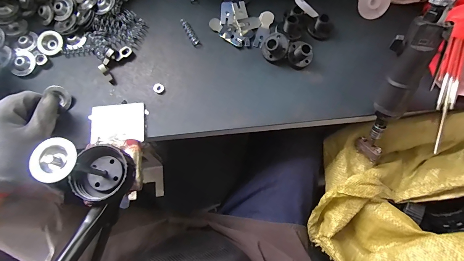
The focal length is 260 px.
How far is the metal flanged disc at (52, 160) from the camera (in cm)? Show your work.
Edge pixels: (28, 160), (76, 160)
Actual size ~ 4.2 cm
Apparent size = 76 - 28 = 48 px
Distance from the camera = focal length * actual size / apparent size = 260 * 4.2 / 48 = 22.8 cm
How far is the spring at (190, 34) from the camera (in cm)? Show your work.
Edge pixels: (182, 18), (198, 46)
Actual size ~ 5.2 cm
Apparent size = sqrt((198 - 182)**2 + (46 - 18)**2) = 32 px
Distance from the camera = focal length * actual size / apparent size = 260 * 5.2 / 32 = 42.2 cm
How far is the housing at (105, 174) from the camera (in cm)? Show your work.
Edge pixels: (67, 176), (135, 176)
Actual size ~ 8.1 cm
Apparent size = 135 - 67 = 68 px
Distance from the camera = focal length * actual size / apparent size = 260 * 8.1 / 68 = 31.0 cm
